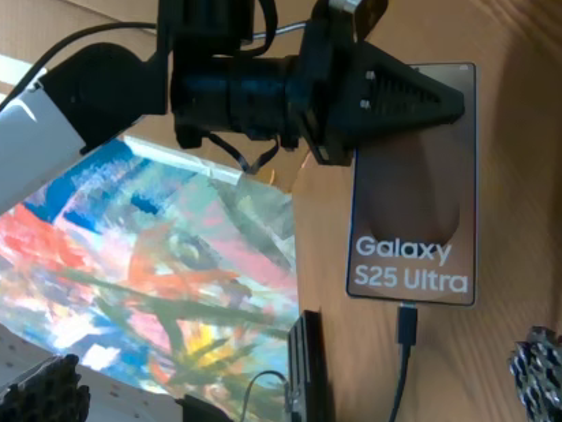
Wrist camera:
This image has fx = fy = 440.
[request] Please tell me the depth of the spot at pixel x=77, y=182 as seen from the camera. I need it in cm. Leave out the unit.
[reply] 93
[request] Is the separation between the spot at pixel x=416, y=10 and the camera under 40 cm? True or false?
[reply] false
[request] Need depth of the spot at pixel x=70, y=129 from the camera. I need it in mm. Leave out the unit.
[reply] 300
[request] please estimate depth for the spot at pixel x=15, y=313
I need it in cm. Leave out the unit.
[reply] 119
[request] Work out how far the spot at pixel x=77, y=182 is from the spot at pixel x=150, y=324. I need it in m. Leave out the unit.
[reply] 0.49
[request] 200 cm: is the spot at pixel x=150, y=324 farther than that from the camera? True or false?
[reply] false
